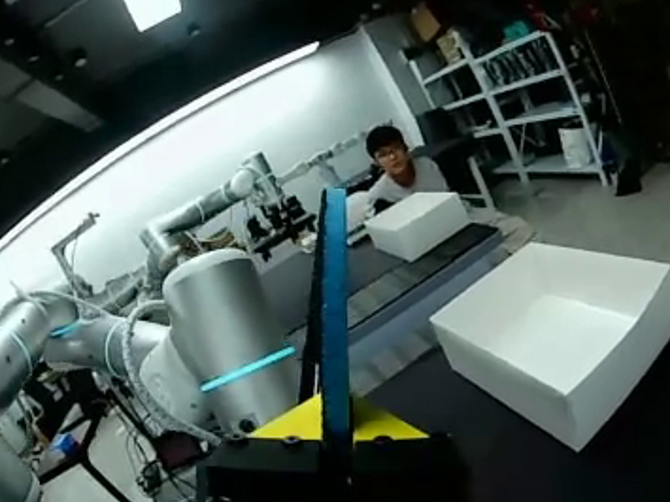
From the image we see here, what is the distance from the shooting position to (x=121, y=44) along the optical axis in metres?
3.26

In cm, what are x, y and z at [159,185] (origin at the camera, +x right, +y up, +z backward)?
(-206.6, 76.6, -431.3)

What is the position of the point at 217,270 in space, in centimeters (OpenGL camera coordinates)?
(-10.5, -1.8, -34.6)

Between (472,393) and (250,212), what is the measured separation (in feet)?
12.39

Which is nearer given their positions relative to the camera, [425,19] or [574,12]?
[574,12]

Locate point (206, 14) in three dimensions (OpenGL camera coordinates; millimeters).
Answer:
(-1425, 2616, -3663)

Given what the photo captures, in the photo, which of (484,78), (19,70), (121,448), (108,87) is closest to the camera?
(19,70)

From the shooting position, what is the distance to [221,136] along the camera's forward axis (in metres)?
4.43

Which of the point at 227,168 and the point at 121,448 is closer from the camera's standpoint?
the point at 121,448

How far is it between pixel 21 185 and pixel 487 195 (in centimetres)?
557.6

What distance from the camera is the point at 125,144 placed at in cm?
400.7

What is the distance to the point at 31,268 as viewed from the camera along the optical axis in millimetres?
3979

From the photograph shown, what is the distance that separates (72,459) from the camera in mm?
1333

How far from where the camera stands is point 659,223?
1952mm

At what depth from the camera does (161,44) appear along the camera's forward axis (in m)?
3.80

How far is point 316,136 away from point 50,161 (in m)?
3.43

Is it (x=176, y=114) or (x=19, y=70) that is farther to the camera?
(x=176, y=114)

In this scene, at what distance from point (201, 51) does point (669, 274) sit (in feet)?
16.31

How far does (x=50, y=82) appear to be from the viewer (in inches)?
97.23

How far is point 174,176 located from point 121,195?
0.70 metres

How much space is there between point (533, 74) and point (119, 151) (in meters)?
4.42

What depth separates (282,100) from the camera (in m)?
4.54

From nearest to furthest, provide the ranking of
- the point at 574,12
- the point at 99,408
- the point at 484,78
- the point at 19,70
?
the point at 99,408 → the point at 19,70 → the point at 574,12 → the point at 484,78
